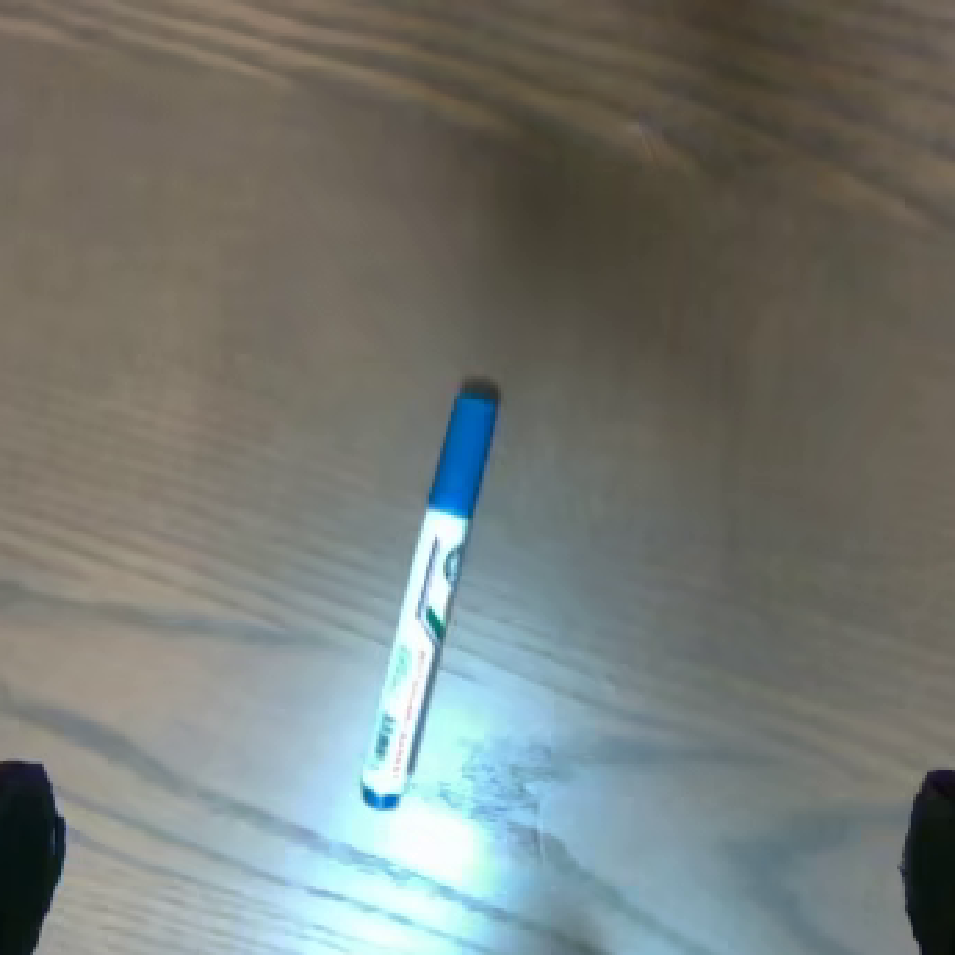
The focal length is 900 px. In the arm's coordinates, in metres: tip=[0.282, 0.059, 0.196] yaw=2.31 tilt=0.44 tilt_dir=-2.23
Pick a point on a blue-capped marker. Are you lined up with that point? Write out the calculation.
Blue-capped marker: pixel (435, 571)
Spot straight below the gripper: (515, 587)
Gap right in the picture ≈ -0.025 m
Gap up in the picture ≈ 0.005 m
Picture right, in the arm's axes = (cos(yaw), sin(yaw)) = (cos(2.31), sin(2.31)) = (-0.674, 0.739)
Picture up, in the arm's axes = (-sin(yaw), cos(yaw)) = (-0.739, -0.674)
Move = gap right × picture right + gap up × picture up = -0.025 × (-0.674, 0.739) + 0.005 × (-0.739, -0.674) = (0.013, -0.022) m
Target = tip + move = (0.282, 0.059) + (0.013, -0.022) = (0.295, 0.037) m
Distance to move = √(0.013² + (-0.022)²) = 0.026 m
Lined up (within 0.02 m)? 0.026 ≥ 0.02, so no
